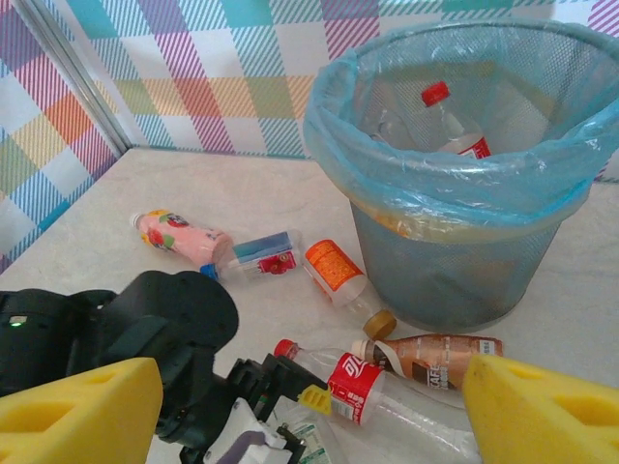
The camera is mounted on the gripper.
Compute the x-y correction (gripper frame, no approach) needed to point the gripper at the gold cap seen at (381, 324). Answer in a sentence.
To center the gold cap seen at (381, 324) on the tool axis, the gripper moves 89 mm right and 228 mm down.

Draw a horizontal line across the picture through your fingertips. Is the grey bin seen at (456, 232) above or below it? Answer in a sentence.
The grey bin seen at (456, 232) appears above the fingertips in the picture.

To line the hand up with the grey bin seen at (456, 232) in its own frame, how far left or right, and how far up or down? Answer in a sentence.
To line the gripper up with the grey bin seen at (456, 232) in its own frame, it should move 117 mm right and 59 mm down.

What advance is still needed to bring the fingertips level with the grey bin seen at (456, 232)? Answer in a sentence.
I'd say 201 mm.

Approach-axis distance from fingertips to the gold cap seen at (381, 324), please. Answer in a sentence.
The gold cap seen at (381, 324) is 295 mm ahead.

